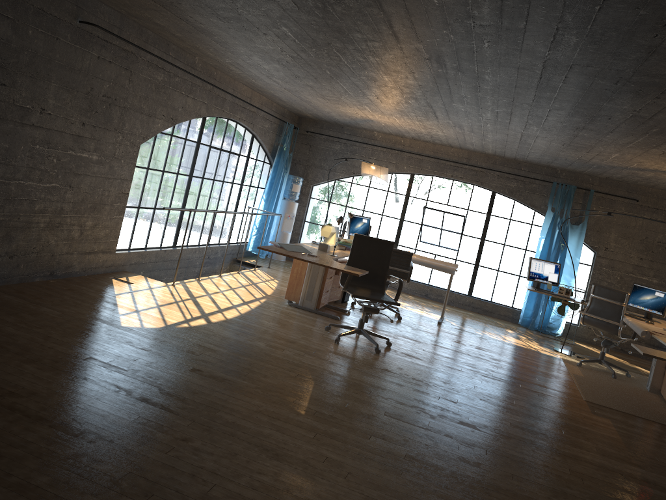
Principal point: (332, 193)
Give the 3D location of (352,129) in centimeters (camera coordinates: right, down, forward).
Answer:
(34, -112, 992)

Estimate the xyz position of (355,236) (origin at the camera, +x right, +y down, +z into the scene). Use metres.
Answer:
(0.23, 0.42, 5.76)

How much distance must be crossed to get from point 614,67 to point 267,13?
2352 millimetres

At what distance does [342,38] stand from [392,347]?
306cm

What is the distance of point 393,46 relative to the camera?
167 inches

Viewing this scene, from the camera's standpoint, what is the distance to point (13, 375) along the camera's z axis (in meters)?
3.12

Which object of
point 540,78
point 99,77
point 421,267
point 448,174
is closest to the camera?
point 540,78

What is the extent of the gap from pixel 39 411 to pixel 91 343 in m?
1.09

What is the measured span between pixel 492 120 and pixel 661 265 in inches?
170

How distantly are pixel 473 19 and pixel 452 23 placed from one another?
0.59 ft

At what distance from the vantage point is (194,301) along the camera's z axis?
5672mm

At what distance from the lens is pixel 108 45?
5.24 meters

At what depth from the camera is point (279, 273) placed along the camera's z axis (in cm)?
849

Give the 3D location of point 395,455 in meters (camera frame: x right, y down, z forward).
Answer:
(0.35, 1.48, 3.25)

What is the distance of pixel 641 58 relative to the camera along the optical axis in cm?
328

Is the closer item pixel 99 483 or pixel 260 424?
pixel 99 483

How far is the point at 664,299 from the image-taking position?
682cm

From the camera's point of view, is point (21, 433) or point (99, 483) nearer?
point (99, 483)

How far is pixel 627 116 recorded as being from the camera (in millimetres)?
4663

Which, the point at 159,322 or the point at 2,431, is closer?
the point at 2,431

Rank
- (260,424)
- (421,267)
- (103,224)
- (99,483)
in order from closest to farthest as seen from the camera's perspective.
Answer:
(99,483) < (260,424) < (103,224) < (421,267)

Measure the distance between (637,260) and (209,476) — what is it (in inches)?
312

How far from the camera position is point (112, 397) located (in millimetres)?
3142
